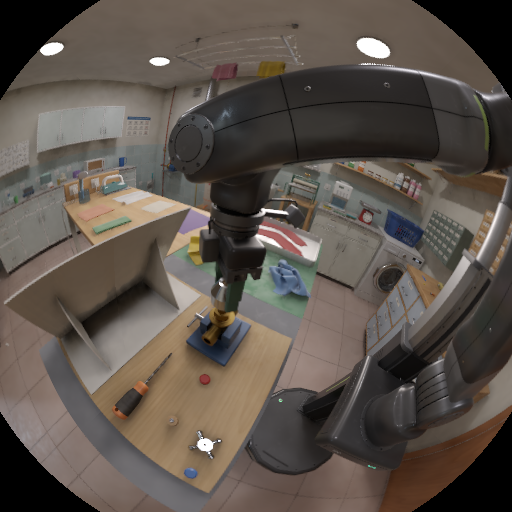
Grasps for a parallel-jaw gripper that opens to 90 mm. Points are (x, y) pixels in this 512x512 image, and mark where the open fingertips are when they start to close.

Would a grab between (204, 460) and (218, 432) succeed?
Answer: Yes

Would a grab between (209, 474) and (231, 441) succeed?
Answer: No

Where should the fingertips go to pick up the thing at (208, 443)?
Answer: [[193, 429], [221, 456]]

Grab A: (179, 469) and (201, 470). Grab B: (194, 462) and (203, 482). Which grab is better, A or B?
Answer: A

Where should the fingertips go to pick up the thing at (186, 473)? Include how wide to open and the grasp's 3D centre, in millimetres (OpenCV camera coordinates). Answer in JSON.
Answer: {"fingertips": [[178, 467], [203, 478]], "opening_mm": 47, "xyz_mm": [-115, 384, 130]}

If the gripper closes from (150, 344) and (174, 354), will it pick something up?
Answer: No

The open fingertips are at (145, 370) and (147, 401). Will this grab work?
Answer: No

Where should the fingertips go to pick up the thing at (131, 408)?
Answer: [[139, 378], [154, 391]]

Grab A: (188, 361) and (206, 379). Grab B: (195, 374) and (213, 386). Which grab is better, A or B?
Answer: B

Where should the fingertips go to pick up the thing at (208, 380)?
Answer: [[194, 379], [215, 379]]

